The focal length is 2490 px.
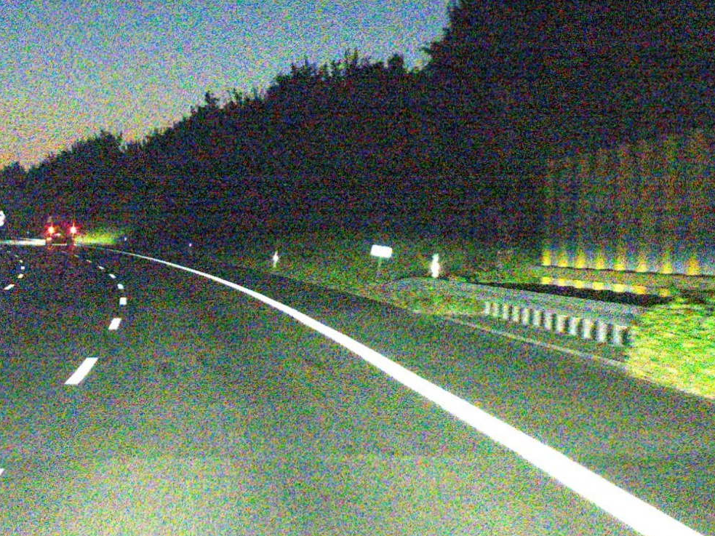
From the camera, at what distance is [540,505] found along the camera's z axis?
15.0m

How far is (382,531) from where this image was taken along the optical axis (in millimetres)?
13669

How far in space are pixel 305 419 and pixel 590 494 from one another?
6.89 metres

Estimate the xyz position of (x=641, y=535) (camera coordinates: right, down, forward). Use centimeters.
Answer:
(153, 143, 1342)

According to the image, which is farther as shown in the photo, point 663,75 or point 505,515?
point 663,75

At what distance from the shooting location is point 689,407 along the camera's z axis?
24.2 meters

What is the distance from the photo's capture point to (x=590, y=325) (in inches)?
1604

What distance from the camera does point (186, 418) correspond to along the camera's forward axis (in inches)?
889

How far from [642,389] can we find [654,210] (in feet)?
53.3

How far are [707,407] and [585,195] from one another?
2487 cm

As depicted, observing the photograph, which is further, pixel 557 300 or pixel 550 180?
pixel 550 180

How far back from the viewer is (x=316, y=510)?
47.7 feet

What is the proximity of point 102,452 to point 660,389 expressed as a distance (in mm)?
9483

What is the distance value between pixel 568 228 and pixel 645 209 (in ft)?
26.3

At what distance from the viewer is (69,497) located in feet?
50.1

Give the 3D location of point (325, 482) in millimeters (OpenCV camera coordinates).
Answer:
(-209, 1406, 16438)

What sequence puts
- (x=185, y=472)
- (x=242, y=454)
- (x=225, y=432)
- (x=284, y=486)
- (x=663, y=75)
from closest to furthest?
1. (x=284, y=486)
2. (x=185, y=472)
3. (x=242, y=454)
4. (x=225, y=432)
5. (x=663, y=75)

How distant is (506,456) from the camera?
18.7 metres

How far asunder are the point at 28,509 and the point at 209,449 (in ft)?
13.7

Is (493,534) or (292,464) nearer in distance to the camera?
(493,534)

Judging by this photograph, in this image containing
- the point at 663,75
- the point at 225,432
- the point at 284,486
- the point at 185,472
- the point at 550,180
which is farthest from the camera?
the point at 663,75

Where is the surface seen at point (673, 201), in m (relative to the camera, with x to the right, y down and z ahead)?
(5.17, -1.08, 40.95)

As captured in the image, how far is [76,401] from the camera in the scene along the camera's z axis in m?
25.0
